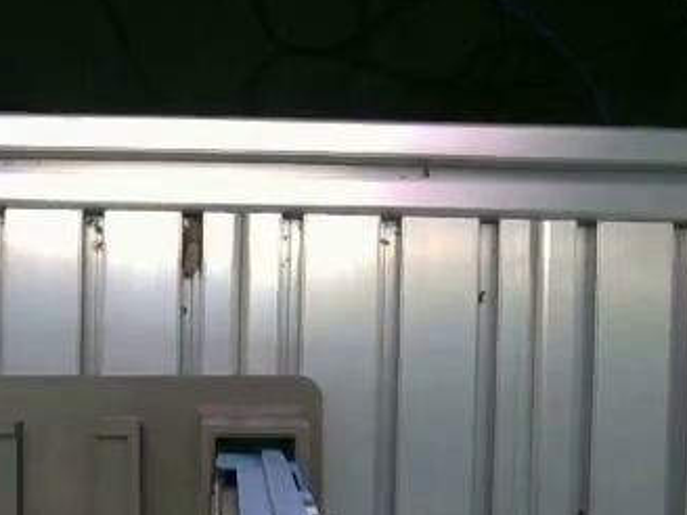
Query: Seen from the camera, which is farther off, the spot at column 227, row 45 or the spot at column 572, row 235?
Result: It's the spot at column 227, row 45.
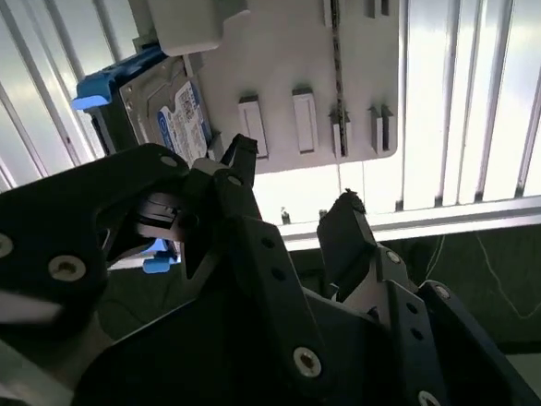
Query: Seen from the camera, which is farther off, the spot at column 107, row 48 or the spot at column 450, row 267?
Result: It's the spot at column 450, row 267.
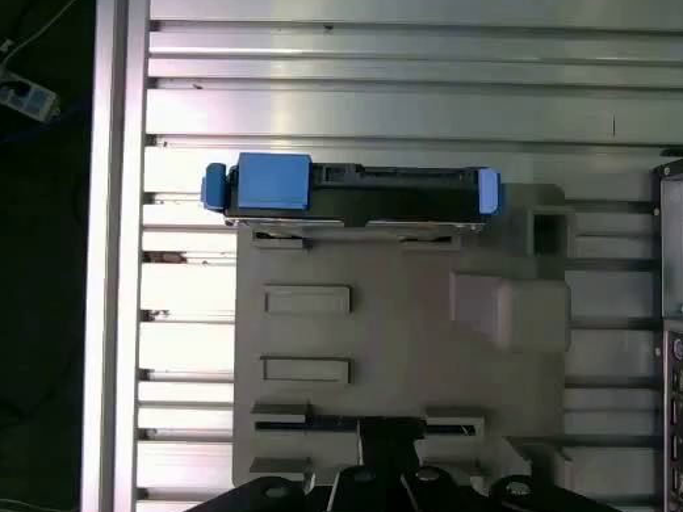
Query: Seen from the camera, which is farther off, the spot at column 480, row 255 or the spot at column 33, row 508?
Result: It's the spot at column 33, row 508.
